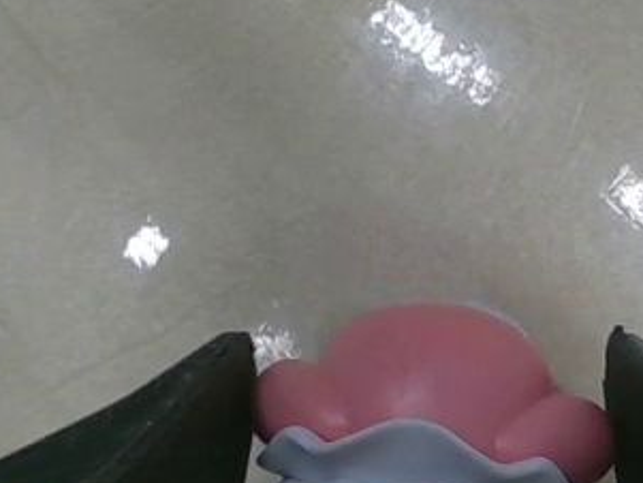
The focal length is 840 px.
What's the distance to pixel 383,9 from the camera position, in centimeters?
17.9
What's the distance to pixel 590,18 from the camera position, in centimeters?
16.8
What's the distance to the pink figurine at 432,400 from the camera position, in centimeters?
12.1
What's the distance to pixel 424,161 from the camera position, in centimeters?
17.6
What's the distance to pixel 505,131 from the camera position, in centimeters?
17.2
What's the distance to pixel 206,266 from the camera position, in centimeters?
18.7
